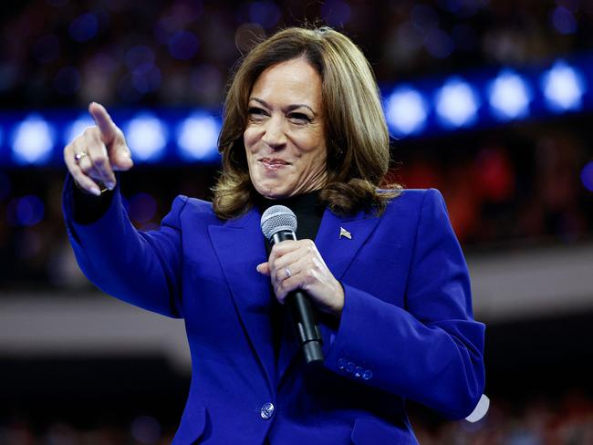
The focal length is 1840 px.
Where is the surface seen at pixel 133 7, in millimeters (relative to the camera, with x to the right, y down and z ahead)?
(-1530, -2018, 17281)

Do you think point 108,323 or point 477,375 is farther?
point 108,323

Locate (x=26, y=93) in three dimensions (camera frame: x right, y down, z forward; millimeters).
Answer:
(-2411, -1155, 16453)

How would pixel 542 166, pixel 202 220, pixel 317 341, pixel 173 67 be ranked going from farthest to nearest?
pixel 173 67, pixel 542 166, pixel 202 220, pixel 317 341

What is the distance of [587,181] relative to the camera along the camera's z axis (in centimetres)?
1355

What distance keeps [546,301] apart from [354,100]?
993cm

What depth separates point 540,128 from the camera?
14984 millimetres

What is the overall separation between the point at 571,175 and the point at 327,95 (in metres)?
10.00

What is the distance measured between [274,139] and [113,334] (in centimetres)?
1109

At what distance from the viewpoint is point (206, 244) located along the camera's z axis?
3.66 m

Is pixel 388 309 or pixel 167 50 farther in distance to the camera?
pixel 167 50

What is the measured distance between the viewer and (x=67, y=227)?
10.8ft

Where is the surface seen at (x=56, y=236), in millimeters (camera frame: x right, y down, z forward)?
(-1987, 117, 15203)

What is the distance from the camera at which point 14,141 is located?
1667 cm

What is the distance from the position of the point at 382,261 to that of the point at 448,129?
12488 millimetres

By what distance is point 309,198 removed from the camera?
387cm

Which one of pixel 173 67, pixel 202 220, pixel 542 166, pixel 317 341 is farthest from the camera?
pixel 173 67

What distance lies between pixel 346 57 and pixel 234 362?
2.70 ft

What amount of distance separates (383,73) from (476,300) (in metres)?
3.16

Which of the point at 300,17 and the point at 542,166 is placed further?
the point at 300,17

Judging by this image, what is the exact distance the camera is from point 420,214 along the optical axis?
3.65 metres

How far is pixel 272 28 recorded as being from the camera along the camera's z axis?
56.4ft

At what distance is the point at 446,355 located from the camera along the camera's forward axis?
3.25 m
